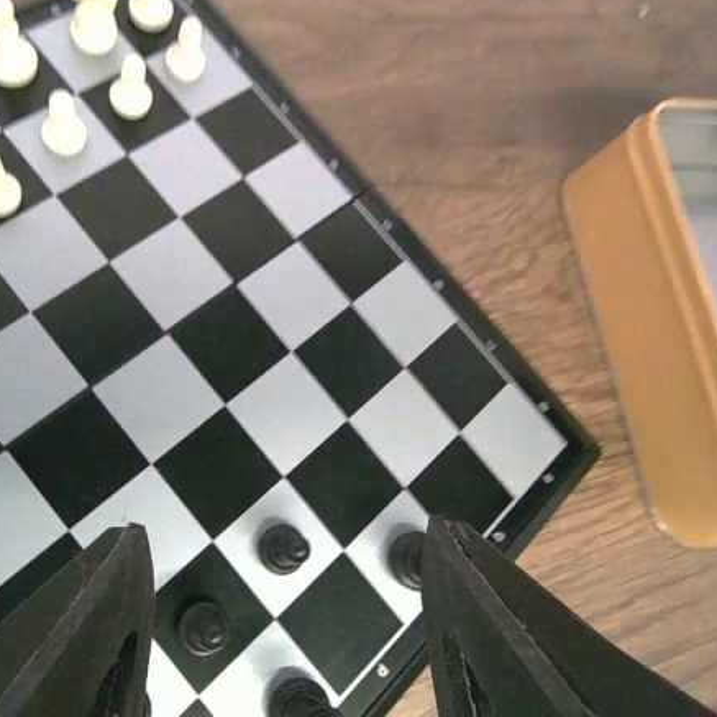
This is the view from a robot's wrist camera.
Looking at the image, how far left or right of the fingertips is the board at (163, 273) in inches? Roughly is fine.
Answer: left: 2 inches
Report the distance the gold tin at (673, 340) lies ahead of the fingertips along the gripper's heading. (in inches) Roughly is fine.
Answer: about 6 inches
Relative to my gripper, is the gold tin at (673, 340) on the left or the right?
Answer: right
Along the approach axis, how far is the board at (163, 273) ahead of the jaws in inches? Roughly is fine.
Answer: about 6 inches
